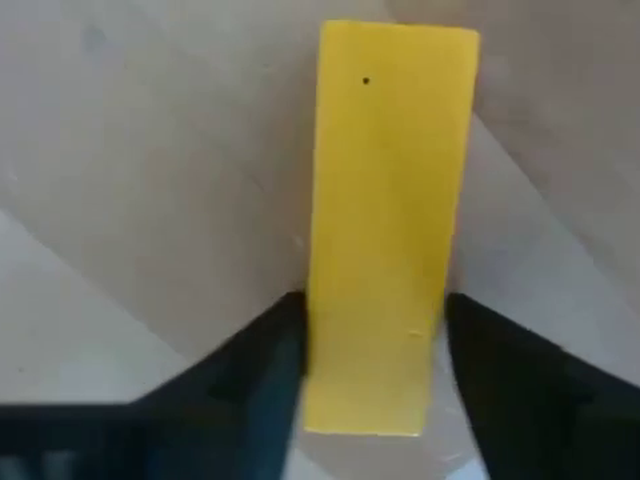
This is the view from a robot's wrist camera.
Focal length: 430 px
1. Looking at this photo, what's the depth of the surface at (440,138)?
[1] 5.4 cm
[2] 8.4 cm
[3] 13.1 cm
[2] 8.4 cm
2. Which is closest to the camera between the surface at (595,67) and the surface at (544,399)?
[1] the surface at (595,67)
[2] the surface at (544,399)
[2] the surface at (544,399)
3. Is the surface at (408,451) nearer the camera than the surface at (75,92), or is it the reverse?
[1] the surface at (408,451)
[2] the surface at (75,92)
[2] the surface at (75,92)
